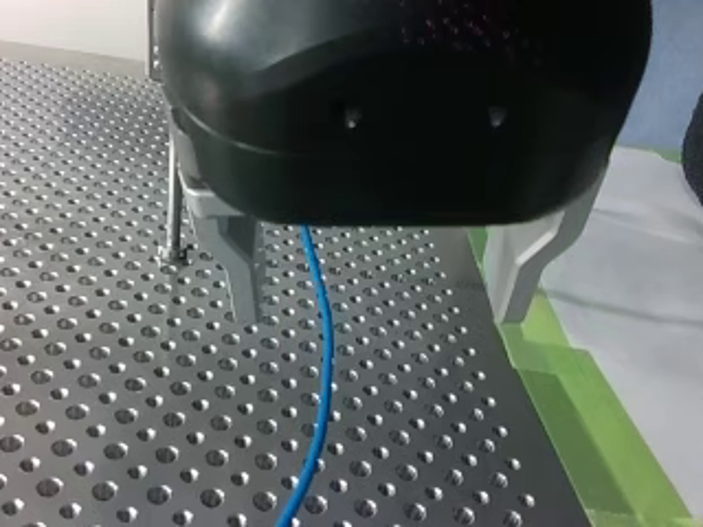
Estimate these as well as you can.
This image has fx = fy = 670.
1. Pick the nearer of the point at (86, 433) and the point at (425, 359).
the point at (86, 433)
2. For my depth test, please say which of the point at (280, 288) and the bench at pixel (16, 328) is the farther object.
the point at (280, 288)
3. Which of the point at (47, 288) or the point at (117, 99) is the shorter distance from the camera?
the point at (47, 288)
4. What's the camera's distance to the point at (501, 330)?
39.2 cm
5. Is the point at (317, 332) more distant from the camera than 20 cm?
yep
